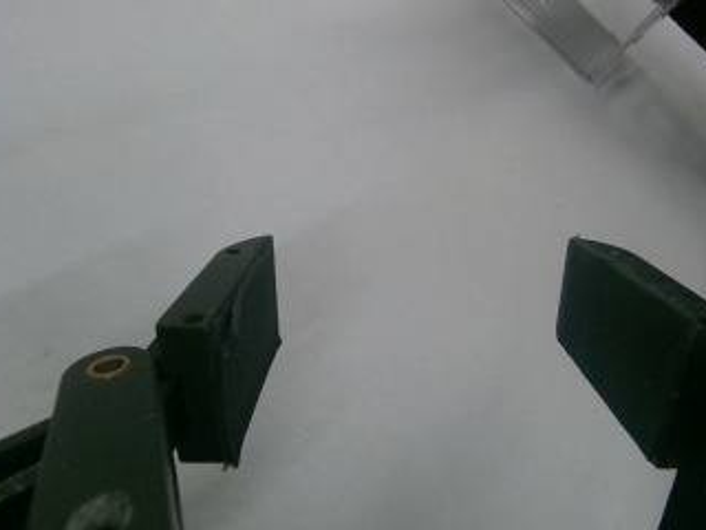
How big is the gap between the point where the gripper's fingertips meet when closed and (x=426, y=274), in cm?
8.5

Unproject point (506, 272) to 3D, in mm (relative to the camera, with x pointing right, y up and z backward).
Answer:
(69, -3, -213)

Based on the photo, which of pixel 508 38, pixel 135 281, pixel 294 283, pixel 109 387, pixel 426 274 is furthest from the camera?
pixel 508 38

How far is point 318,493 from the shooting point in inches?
5.59

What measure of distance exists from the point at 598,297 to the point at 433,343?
94 millimetres

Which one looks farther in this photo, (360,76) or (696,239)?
(696,239)

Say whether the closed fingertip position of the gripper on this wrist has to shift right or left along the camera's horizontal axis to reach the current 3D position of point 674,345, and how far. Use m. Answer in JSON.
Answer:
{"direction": "right", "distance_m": 0.036}

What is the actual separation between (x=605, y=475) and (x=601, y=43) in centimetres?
32.5

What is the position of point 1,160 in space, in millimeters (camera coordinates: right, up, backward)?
(-107, 32, -150)

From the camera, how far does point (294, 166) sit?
0.19m

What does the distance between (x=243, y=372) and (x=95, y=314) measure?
8.0 cm

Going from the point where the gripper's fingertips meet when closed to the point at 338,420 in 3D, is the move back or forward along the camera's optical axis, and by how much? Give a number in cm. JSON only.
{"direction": "forward", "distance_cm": 4.3}

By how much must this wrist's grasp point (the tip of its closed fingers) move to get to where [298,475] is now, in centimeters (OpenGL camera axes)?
(-3.0, -6.0, -3.1)

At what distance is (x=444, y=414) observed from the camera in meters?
0.17

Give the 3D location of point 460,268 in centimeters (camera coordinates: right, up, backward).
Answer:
(4.6, -0.1, -20.3)

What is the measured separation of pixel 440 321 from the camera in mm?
187

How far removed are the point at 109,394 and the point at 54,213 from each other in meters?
0.11

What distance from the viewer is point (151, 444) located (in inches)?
2.16

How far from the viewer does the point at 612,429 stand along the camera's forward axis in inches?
7.75

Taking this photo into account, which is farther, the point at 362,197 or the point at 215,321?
the point at 362,197

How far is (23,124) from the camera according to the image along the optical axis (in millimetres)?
157

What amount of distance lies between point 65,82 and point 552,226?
219mm

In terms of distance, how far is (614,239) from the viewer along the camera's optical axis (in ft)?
0.84

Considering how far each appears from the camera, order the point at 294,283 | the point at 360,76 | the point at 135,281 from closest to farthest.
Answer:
1. the point at 135,281
2. the point at 294,283
3. the point at 360,76

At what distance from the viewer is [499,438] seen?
0.17 m

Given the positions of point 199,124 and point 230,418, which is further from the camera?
point 199,124

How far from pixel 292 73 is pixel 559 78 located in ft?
0.64
